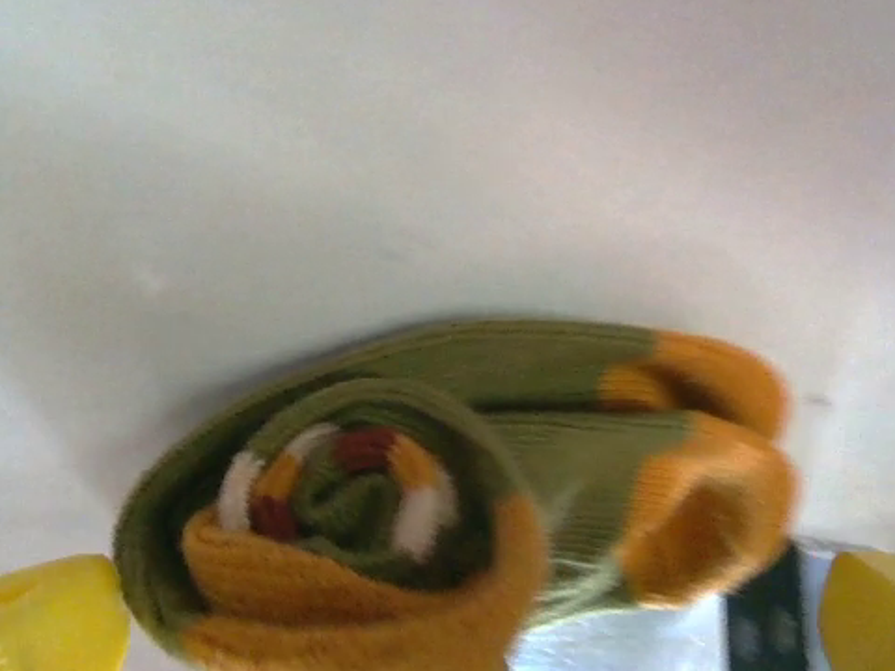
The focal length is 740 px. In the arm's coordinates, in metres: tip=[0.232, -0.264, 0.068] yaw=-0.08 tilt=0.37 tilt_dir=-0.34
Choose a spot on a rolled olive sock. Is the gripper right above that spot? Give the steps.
Rolled olive sock: at (422, 526)
Where the gripper would land: (413, 464)
Gap right in the image ≈ -0.001 m
Gap up in the image ≈ -0.006 m
Image right, in the arm's axes = (cos(yaw), sin(yaw)) = (cos(-0.08), sin(-0.08)) = (0.997, -0.080)
Image up, in the arm's axes = (-sin(yaw), cos(yaw)) = (0.080, 0.997)
Move = gap right * image right + gap up * image up = -0.001 * (0.997, -0.080) + (-0.006) * (0.080, 0.997) = (-0.001, -0.006) m
New position = tip + move = (0.232, -0.264) + (-0.001, -0.006) = (0.231, -0.270) m
Distance to move = sqrt((-0.001)^2 + (-0.006)^2) = 0.006 m
Lined up (within 0.02 m)? 0.006 < 0.02, so yes
